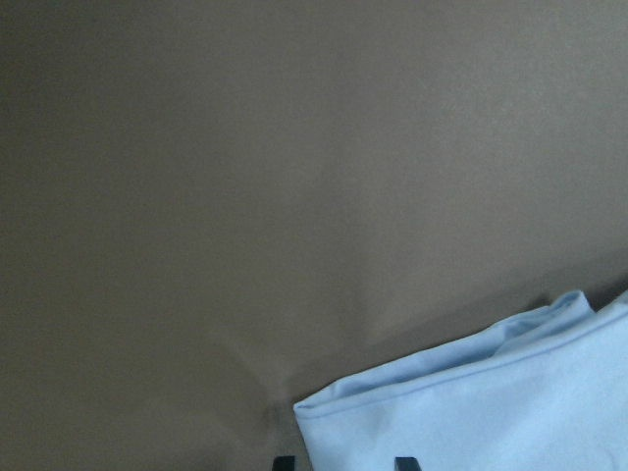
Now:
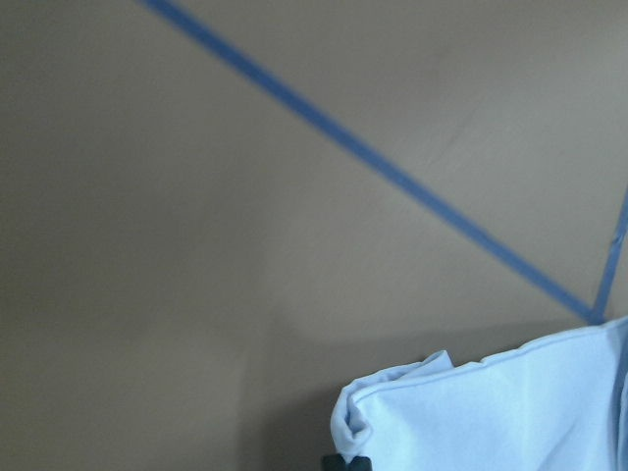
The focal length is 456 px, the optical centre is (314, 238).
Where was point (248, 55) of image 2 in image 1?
out of view
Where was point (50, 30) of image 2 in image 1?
out of view
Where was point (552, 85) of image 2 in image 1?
out of view
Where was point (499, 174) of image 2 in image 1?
out of view
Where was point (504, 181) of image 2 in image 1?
out of view
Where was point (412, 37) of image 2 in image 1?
out of view
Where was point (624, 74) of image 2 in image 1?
out of view
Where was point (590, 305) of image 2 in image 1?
out of view
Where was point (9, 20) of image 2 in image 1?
out of view
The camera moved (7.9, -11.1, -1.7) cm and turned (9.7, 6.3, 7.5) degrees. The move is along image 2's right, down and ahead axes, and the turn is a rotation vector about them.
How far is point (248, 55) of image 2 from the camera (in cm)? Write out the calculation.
Same point in image 1: out of view, so can't triangulate
Estimated depth: about 23.7 cm
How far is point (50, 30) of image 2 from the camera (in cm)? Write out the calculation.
Same point in image 1: out of view, so can't triangulate
Estimated depth: about 20.4 cm
